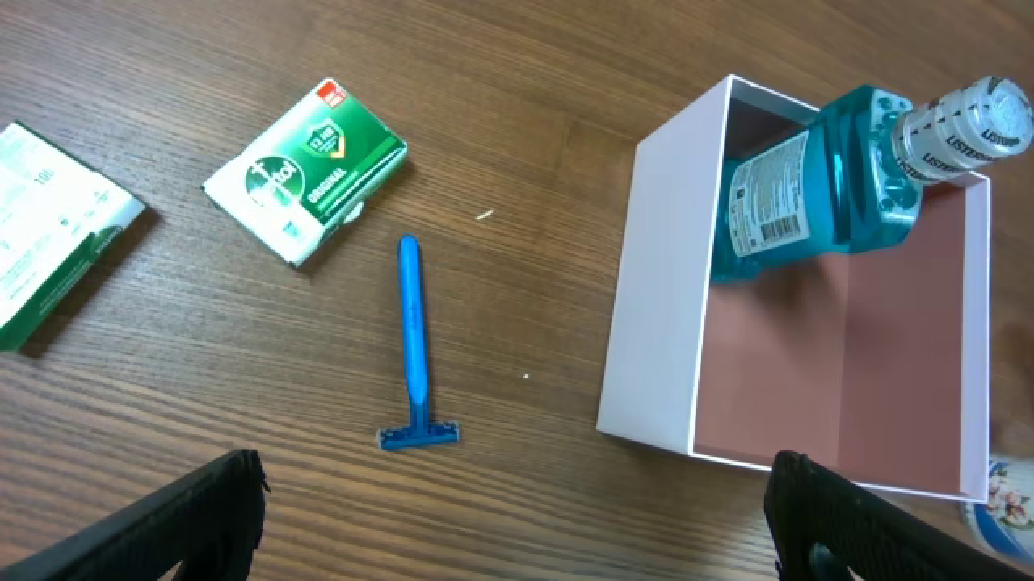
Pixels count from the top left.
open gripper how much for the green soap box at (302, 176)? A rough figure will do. 6cm
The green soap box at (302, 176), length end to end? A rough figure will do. 9cm
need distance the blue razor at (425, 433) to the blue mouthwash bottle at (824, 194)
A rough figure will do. 23cm
